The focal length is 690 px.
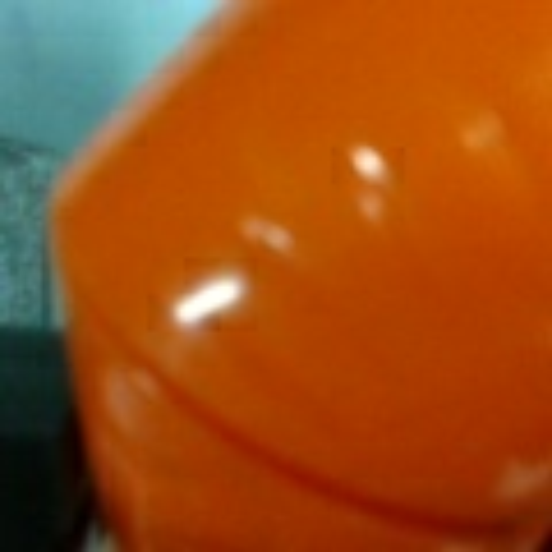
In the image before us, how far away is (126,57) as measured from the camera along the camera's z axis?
23.5 centimetres

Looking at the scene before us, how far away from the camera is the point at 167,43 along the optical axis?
23.2 cm

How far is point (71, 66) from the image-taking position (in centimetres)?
23.8

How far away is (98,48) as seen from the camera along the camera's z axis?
0.771ft

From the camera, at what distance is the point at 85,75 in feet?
0.785

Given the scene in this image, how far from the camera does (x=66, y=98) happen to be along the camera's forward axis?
0.797ft

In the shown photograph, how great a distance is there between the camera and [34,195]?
0.161m

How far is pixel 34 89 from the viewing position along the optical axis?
243 millimetres
